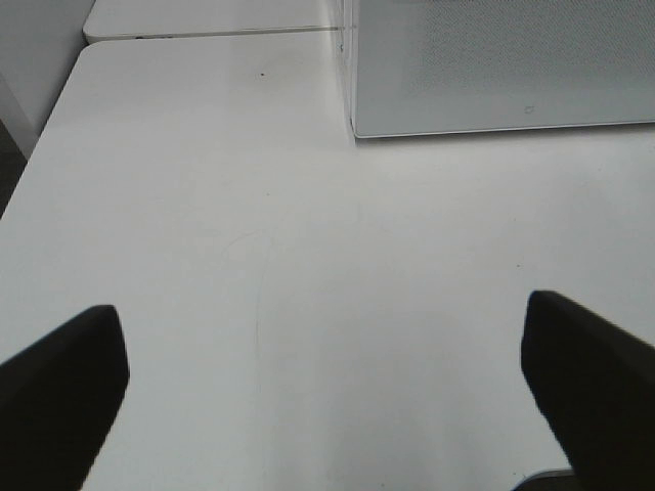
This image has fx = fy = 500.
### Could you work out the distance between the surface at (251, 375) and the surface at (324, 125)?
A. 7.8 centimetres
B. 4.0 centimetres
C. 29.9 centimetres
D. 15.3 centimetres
C

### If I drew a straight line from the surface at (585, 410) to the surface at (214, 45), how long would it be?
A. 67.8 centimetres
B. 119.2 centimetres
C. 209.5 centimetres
A

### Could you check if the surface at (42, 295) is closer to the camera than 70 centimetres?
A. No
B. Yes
B

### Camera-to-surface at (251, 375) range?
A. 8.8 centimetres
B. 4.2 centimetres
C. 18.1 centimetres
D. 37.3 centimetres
D

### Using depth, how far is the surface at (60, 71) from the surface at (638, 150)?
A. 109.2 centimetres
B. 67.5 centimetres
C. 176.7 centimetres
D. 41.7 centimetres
B

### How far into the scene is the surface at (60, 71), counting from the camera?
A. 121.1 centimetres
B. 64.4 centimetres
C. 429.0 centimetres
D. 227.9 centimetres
B

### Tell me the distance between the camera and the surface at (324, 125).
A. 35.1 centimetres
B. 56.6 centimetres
B

